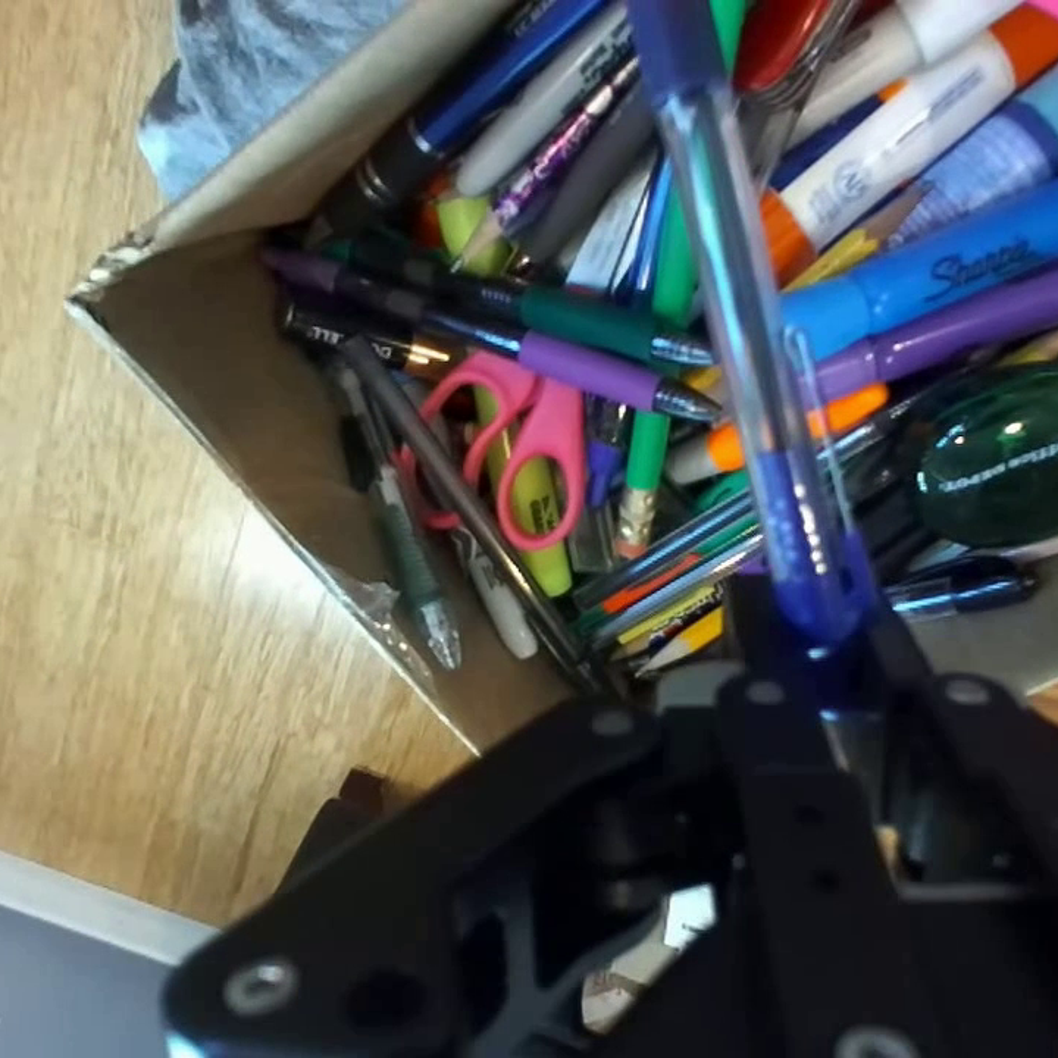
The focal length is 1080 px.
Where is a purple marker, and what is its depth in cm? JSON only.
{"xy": [1021, 303], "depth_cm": 26.2}
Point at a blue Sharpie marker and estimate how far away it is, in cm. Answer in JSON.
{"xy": [994, 243], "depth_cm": 24.9}
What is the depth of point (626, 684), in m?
0.337
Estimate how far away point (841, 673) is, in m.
0.154
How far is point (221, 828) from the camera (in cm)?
174.1
